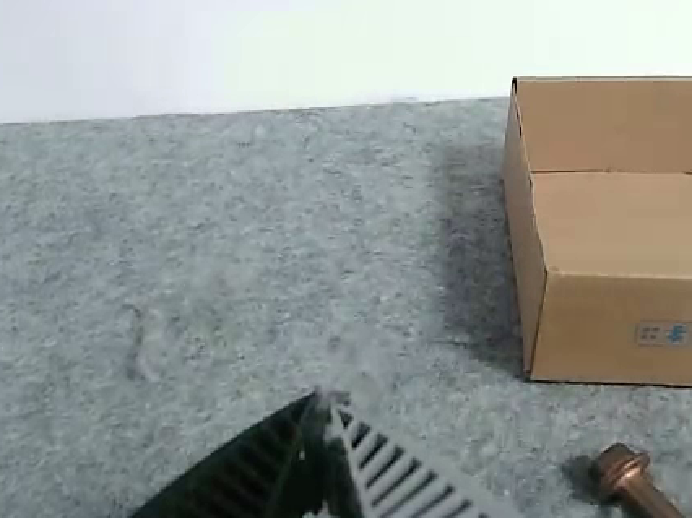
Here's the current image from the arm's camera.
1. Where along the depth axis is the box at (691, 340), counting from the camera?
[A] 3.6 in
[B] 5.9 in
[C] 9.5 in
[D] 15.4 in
C
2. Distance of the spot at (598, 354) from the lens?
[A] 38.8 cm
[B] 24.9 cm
B
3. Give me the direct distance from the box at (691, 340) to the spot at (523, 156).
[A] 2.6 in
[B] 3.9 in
B
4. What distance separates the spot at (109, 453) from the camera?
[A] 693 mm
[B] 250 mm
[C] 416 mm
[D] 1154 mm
B
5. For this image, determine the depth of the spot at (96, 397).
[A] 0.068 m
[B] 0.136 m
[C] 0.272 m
C
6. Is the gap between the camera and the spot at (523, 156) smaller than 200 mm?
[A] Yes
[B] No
B
